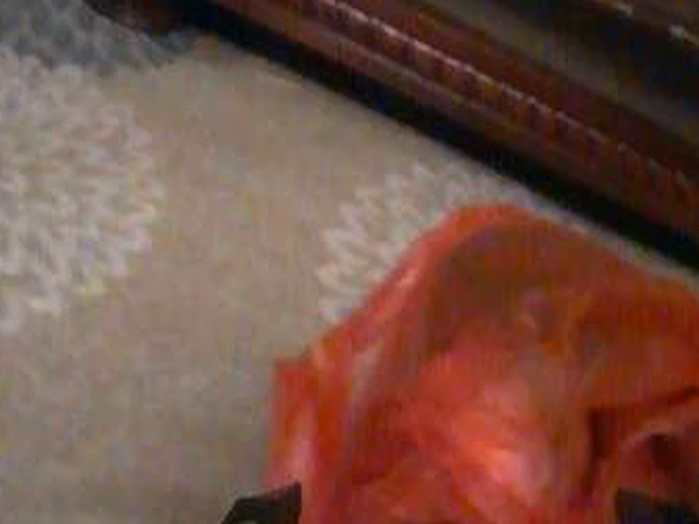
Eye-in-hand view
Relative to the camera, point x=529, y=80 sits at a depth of 79 centimeters.
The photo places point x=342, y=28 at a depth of 81 centimeters.
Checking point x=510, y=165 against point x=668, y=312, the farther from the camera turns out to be point x=510, y=165.
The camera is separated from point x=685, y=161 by 79 centimeters.
